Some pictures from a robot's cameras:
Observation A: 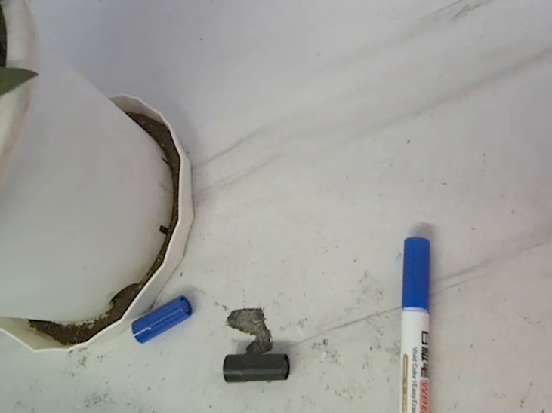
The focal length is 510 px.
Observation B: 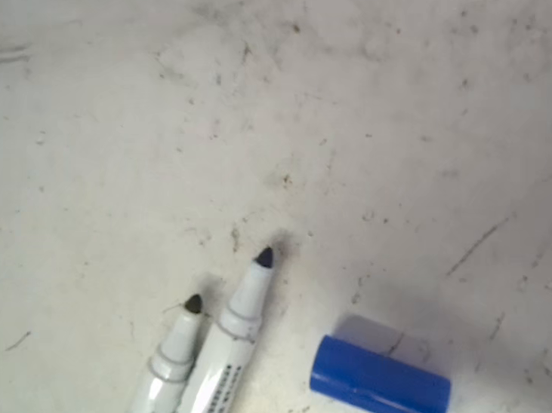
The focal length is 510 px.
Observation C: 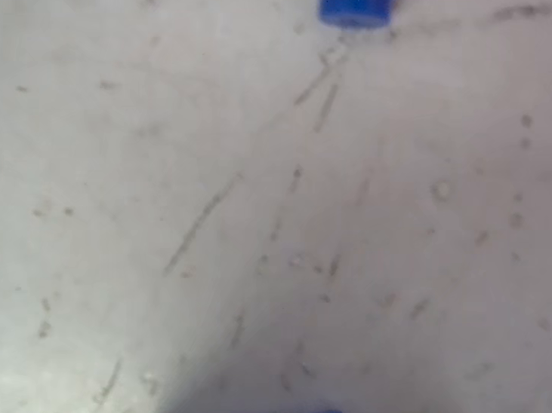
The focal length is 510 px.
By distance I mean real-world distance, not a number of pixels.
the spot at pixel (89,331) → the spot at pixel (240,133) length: 1.8 inches
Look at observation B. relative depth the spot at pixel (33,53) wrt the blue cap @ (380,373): 1.9 inches
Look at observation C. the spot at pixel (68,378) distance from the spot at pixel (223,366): 1.1 inches
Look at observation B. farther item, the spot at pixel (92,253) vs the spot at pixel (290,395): the spot at pixel (92,253)
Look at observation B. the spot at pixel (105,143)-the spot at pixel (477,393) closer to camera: the spot at pixel (477,393)
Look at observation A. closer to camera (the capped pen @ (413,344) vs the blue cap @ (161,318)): the capped pen
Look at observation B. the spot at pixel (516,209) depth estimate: 4.8 inches
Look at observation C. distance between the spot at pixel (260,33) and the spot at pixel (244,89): 0.4 inches
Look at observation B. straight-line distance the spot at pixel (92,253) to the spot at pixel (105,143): 1.3 inches
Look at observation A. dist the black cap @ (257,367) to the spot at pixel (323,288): 2.1 inches
